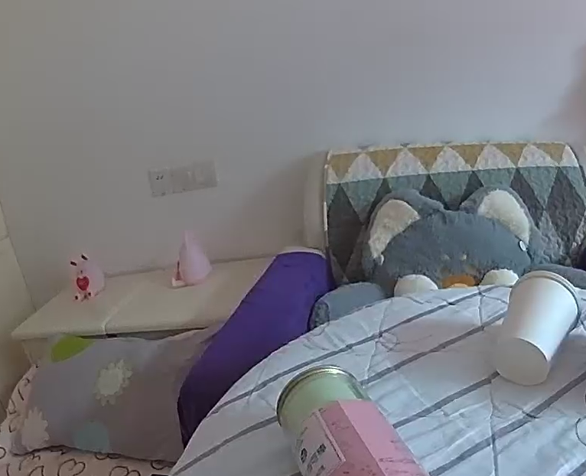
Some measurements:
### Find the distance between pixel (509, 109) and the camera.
Around 3.9 ft.

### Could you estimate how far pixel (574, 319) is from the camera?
Around 1.2 ft.

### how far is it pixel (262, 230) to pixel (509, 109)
Around 2.7 ft.

